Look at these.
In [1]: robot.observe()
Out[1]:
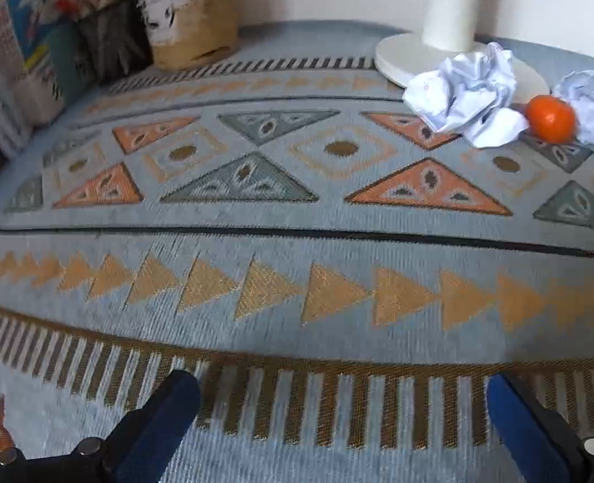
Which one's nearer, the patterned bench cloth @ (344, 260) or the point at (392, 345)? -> I'd say the point at (392, 345).
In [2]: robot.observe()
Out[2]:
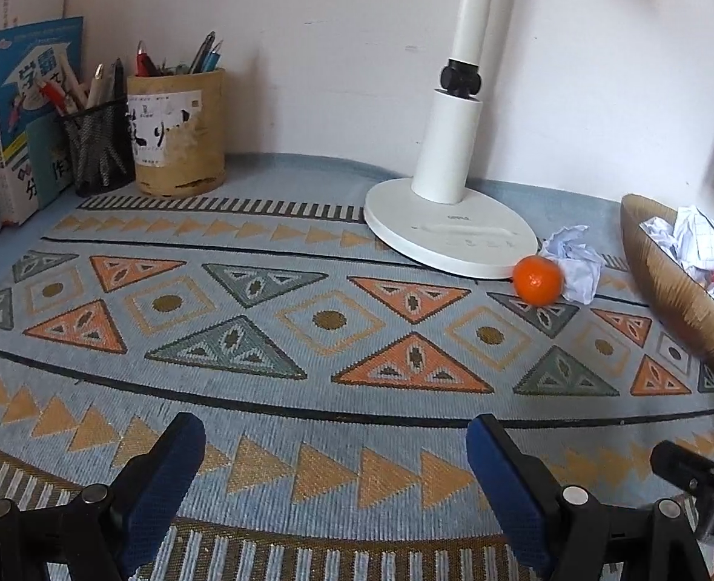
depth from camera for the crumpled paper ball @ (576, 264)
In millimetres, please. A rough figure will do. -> Depth: 245 mm.
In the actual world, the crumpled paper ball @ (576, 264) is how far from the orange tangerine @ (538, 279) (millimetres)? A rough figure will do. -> It's about 42 mm.
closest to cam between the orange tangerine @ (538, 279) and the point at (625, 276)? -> Going with the orange tangerine @ (538, 279).
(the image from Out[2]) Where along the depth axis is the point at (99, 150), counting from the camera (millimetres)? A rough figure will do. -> It's 302 mm away.
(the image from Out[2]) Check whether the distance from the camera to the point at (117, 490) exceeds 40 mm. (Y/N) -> Y
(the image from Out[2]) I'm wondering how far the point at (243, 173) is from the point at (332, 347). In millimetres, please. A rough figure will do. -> It's about 255 mm.
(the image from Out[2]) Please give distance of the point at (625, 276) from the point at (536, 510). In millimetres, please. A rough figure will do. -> It's about 365 mm.
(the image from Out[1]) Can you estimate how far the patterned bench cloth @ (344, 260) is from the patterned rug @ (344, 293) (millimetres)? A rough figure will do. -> About 16 mm, straight-line.
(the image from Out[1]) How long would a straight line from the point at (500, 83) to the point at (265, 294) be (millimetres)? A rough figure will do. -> About 171 mm apart.
